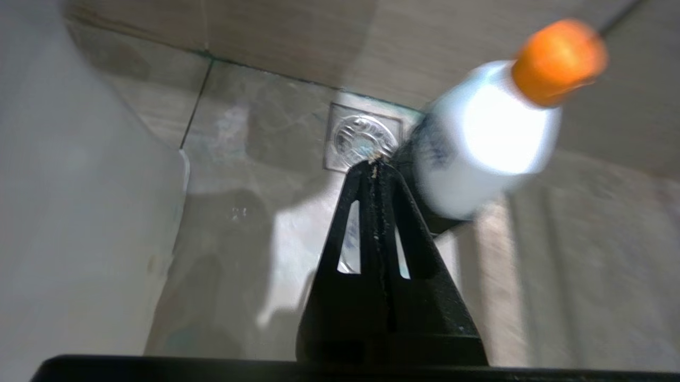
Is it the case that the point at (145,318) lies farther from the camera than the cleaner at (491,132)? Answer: Yes
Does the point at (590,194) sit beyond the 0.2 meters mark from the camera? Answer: Yes
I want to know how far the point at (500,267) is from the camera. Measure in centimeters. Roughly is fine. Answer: 37 centimeters
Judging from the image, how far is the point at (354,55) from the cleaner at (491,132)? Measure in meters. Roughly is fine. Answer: 0.28 meters
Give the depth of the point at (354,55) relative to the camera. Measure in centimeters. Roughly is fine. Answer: 41 centimeters
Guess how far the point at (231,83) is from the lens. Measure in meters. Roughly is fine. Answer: 0.43 meters
